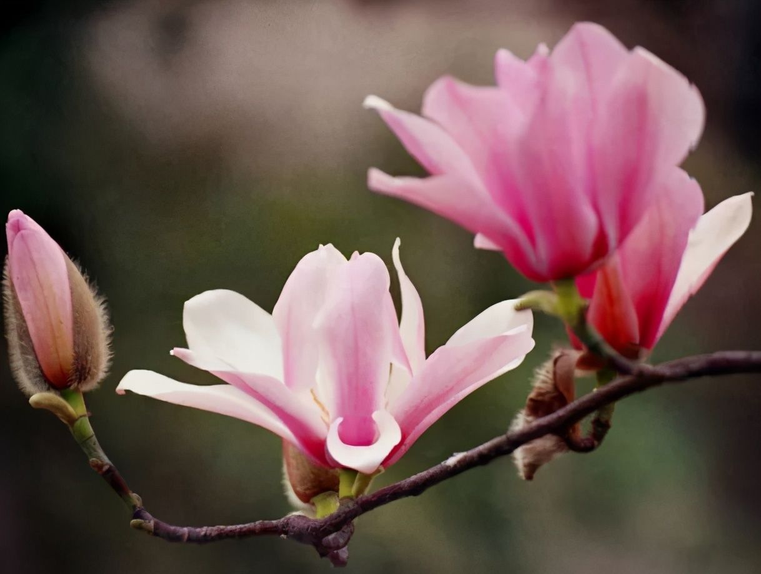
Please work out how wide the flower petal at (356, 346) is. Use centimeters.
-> 2.0 cm
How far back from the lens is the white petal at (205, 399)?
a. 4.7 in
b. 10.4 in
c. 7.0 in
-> b
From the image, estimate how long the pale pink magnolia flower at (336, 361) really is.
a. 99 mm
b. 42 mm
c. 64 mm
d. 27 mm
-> a
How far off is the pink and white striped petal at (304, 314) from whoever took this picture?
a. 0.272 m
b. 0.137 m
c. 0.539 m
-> a
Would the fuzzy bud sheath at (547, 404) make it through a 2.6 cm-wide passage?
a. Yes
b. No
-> a
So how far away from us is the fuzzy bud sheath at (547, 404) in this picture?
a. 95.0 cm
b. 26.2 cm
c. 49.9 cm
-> b
